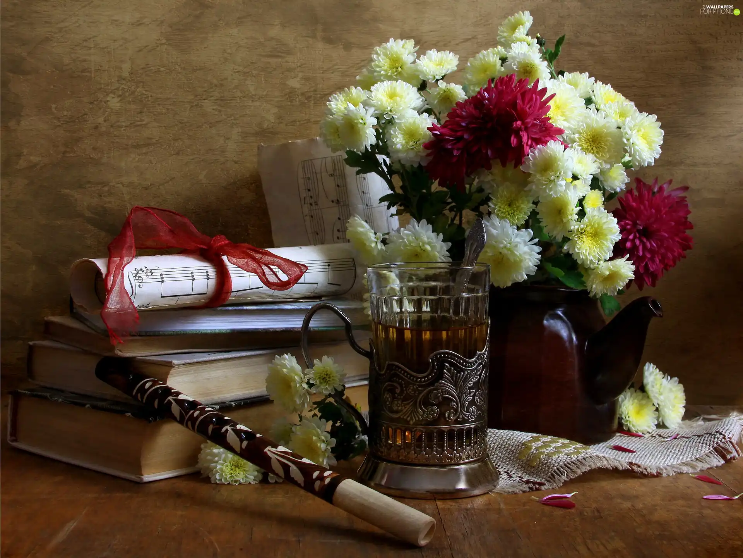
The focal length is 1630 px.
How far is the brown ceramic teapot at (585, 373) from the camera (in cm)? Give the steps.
Opposite edges: (489, 315), (662, 315)
Actual span ≈ 10.7 cm
Span in the image = 662 - 489 = 173 px
Depth = focal length · actual span / span in the image = 1630 · 10.7 / 173 = 100.8 cm
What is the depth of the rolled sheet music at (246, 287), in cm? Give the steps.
Opposite edges: (69, 287), (364, 269)
Actual span ≈ 18.0 cm
Span in the image = √((364 - 69)² + (287 - 269)²) = 296 px
Depth = focal length · actual span / span in the image = 1630 · 18.0 / 296 = 99.1 cm
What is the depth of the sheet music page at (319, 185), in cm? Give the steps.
Opposite edges: (262, 190), (388, 190)
Actual span ≈ 9.0 cm
Span in the image = 388 - 262 = 126 px
Depth = focal length · actual span / span in the image = 1630 · 9.0 / 126 = 116.4 cm
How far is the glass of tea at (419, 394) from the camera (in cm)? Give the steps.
Opposite edges: (428, 263), (428, 498)
Actual span ≈ 13.6 cm
Span in the image = 498 - 263 = 235 px
Depth = focal length · actual span / span in the image = 1630 · 13.6 / 235 = 94.3 cm
